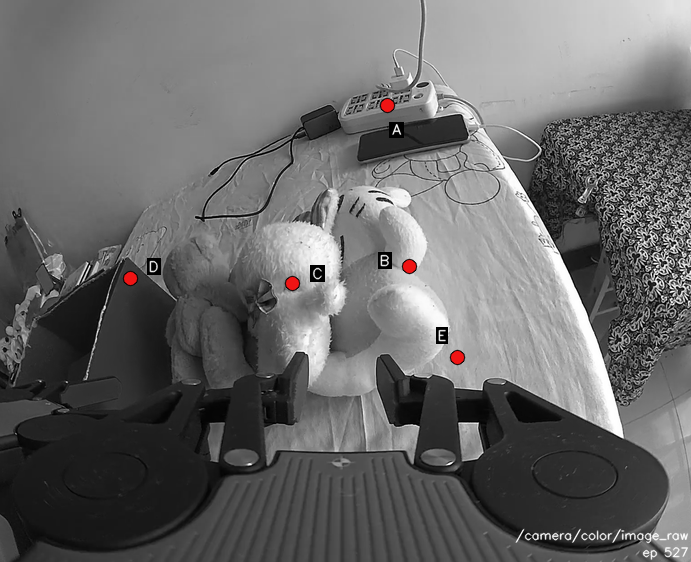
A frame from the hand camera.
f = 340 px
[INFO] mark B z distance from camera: 240 mm
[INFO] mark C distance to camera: 216 mm
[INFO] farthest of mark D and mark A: mark A
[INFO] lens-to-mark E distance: 259 mm
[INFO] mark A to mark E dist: 416 mm
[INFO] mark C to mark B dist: 85 mm
